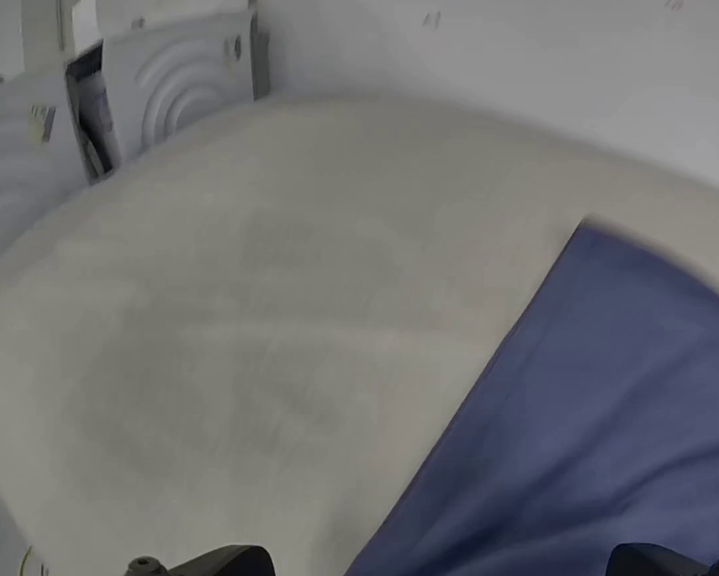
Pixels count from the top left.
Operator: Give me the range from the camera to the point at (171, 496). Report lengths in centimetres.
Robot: 18.8 centimetres
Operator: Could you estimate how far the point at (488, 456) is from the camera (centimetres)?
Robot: 18.8 centimetres
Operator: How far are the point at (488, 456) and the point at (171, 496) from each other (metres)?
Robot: 0.193 metres
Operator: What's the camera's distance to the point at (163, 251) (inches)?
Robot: 15.9 inches
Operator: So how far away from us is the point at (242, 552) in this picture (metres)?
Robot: 0.077 metres
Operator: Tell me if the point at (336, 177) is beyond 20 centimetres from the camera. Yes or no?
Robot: yes
